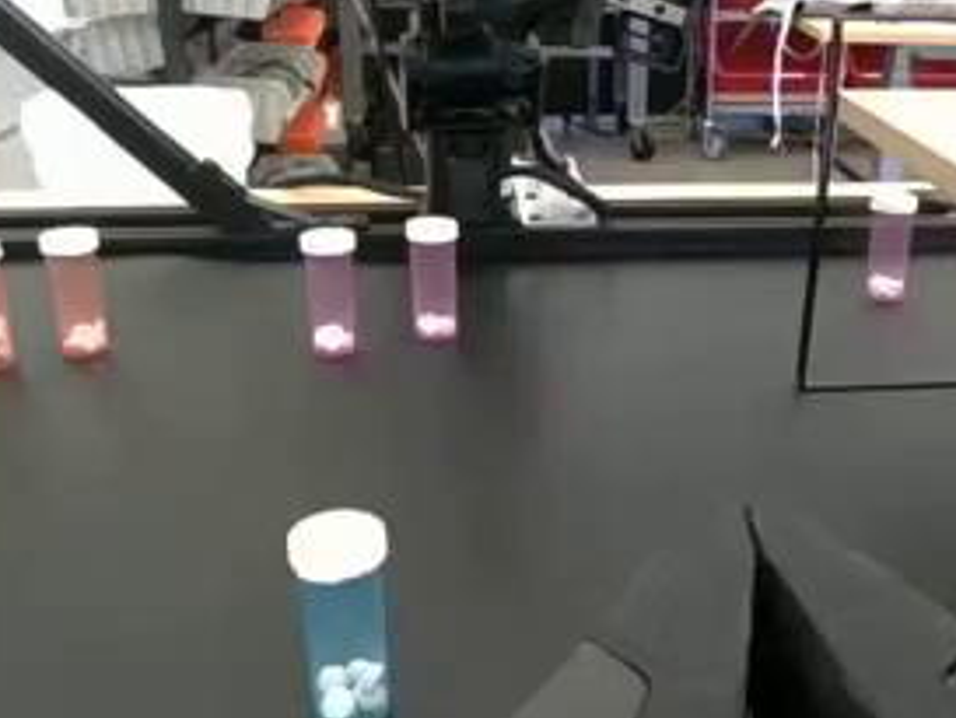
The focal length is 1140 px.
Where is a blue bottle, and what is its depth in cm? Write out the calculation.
Location: (337, 625)
Endpoints: (301, 624), (385, 622)
Size in the image = sqrt((385 - 301)**2 + (624 - 622)**2) = 84 px
Real size ~ 2.3 cm
Depth = focal length * real size / size in the image = 1140 * 2.3 / 84 = 31.2 cm
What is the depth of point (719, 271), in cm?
73.5
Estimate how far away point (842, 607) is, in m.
0.079
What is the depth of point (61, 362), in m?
0.569
